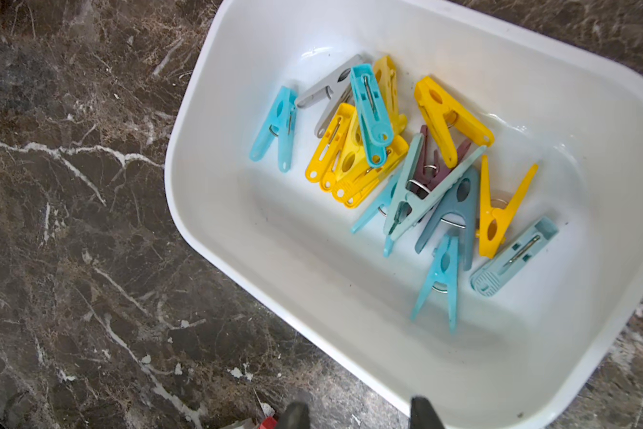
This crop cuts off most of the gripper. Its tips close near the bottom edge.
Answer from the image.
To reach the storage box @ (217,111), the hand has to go left.
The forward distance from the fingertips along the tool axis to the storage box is 16 centimeters.
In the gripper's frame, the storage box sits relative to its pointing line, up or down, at 6 centimeters up.
